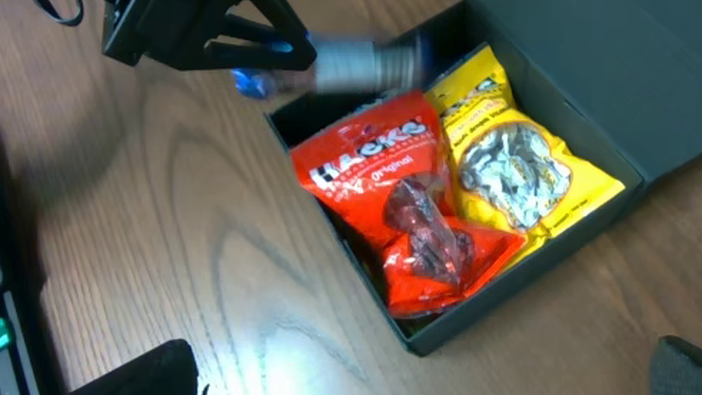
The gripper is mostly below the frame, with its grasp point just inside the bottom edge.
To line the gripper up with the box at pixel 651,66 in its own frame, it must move 2 cm up.
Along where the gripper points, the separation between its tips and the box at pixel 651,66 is 32 cm.
